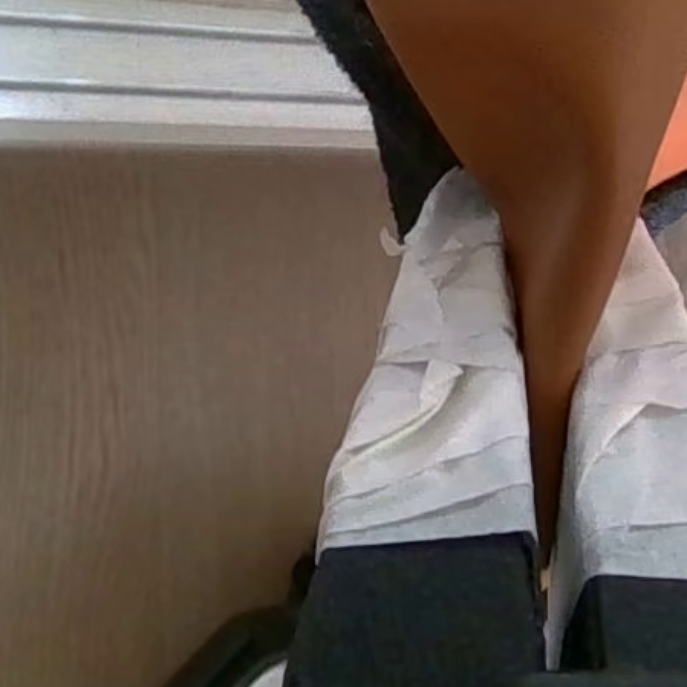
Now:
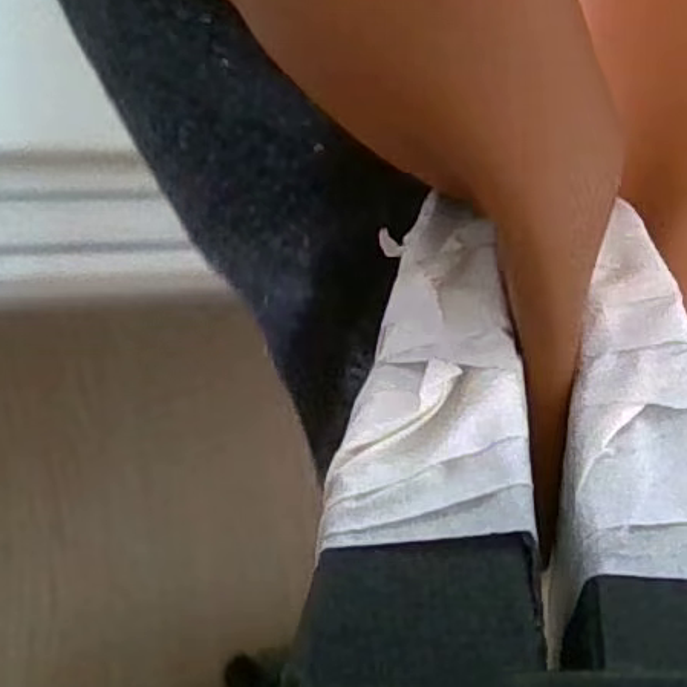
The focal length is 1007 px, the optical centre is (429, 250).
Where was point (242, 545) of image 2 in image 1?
[303, 419]
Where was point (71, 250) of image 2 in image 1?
[146, 96]
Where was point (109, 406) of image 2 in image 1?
[171, 263]
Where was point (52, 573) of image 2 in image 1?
[105, 433]
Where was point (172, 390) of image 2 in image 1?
[239, 251]
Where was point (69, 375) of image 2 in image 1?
[130, 227]
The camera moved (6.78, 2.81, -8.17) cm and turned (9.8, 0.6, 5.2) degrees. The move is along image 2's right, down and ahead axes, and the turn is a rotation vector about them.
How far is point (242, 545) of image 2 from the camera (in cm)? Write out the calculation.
Match in image 1: (303, 419)
Lens distortion: small
Corrected for the turn = (303, 419) rotated by (-9.8, -0.6, -5.2) degrees = (311, 615)
Parallax in y = 615 - 545 = 70 px
Pixels from centre = 615 - 250 = 365 px
Depth = (focal length · move down - pixels from centre · move ahead) / parallax = (1007 · 2.81 - 365 · (-8.17)) / 70 = (2829.67 - (-2982.05)) / 70 = 5811.72 / 70 = 83.0 cm
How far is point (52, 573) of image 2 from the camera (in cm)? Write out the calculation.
Match in image 1: (105, 433)
Lens distortion: small
Corrected for the turn = (105, 433) rotated by (-9.8, -0.6, -5.2) degrees = (104, 651)
Parallax in y = 651 - 573 = 78 px
Pixels from centre = 651 - 250 = 401 px
Depth = (focal length · move down - pixels from centre · move ahead) / parallax = (1007 · 2.81 - 401 · (-8.17)) / 78 = (2829.67 - (-3276.17)) / 78 = 6105.84 / 78 = 78.3 cm
